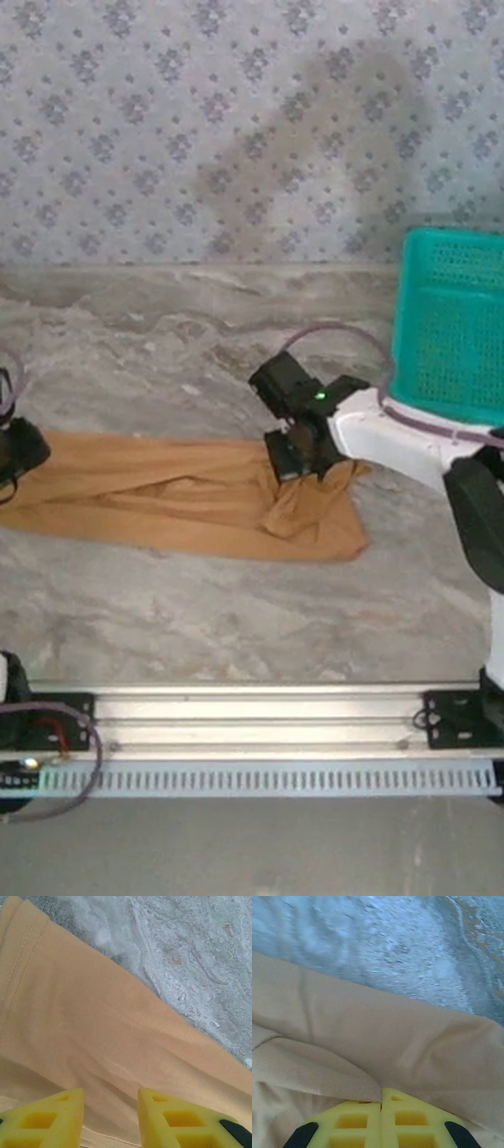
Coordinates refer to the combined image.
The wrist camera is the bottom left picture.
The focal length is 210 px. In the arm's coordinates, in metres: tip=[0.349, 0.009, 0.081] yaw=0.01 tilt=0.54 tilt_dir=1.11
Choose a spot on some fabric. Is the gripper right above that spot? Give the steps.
Fabric: pixel (68, 1017)
Spot straight below the gripper: (88, 1072)
Gap right in the image ≈ -0.016 m
Gap up in the image ≈ 0.041 m
Image right, in the arm's axes = (cos(yaw), sin(yaw)) = (cos(0.01), sin(0.01)) = (1.000, 0.010)
Image up, in the arm's axes = (-sin(yaw), cos(yaw)) = (-0.010, 1.000)
Move = gap right * image right + gap up * image up = -0.016 * (1.000, 0.010) + 0.041 * (-0.010, 1.000) = (-0.016, 0.041) m
Target = tip + move = (0.349, 0.009) + (-0.016, 0.041) = (0.333, 0.050) m
Length of the move = sqrt((-0.016)^2 + 0.041^2) = 0.044 m
Lined up (within 0.02 m)? 0.044 >= 0.02, so no
